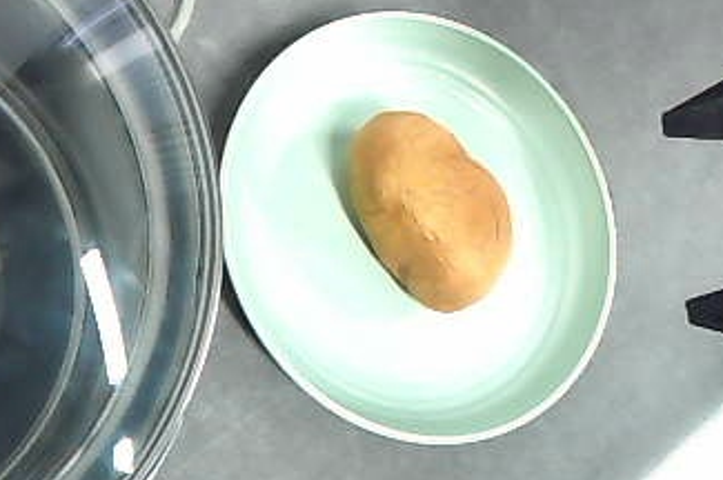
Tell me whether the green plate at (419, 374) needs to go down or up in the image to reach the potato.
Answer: Up.
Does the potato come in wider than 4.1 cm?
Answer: Yes.
